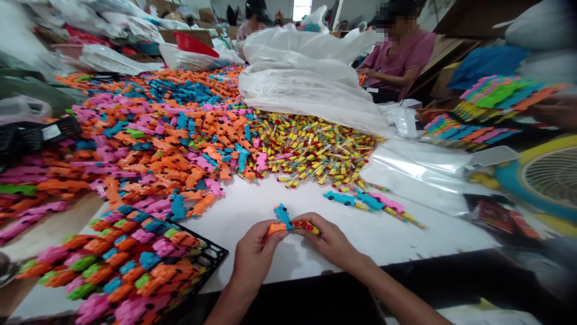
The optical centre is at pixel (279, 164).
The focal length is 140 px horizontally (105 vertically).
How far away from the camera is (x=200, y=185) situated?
403 millimetres

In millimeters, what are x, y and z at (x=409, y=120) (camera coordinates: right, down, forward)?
(593, -265, 657)

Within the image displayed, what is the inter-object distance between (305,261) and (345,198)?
0.202 metres

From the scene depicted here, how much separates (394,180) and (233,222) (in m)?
0.469

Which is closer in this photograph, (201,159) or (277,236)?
(277,236)

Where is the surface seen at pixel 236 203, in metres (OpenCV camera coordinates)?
(-0.115, 0.135, 0.378)

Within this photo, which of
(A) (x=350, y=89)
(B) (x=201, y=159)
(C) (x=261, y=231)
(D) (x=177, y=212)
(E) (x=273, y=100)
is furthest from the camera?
(A) (x=350, y=89)

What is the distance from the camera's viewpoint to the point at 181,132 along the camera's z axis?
1.402ft

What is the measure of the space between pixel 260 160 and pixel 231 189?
14.0 cm

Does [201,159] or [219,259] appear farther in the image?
[201,159]

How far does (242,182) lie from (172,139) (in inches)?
10.72

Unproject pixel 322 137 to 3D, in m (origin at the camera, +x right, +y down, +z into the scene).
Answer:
(0.133, -0.110, 0.450)

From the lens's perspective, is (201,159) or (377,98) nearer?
(201,159)

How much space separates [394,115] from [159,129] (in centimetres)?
99.4

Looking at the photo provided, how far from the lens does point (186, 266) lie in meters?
0.204

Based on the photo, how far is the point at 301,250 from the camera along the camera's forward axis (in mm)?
294

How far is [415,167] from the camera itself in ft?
1.444

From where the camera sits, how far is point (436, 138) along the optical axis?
51.7 centimetres

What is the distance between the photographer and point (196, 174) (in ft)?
1.249

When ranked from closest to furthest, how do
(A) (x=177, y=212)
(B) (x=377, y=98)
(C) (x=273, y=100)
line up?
(A) (x=177, y=212)
(C) (x=273, y=100)
(B) (x=377, y=98)

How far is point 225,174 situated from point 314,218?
283 mm

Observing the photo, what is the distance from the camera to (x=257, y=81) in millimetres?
534

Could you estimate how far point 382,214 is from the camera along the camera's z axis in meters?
0.357
